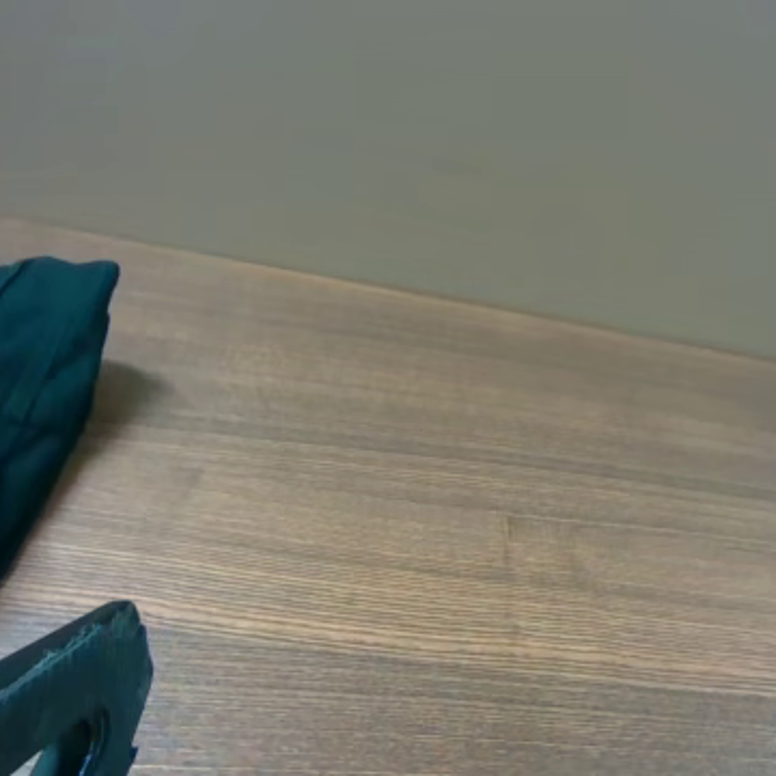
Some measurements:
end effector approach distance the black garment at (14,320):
25 centimetres.
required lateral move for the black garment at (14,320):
Left.
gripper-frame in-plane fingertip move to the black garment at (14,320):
23 centimetres to the left; 5 centimetres down.
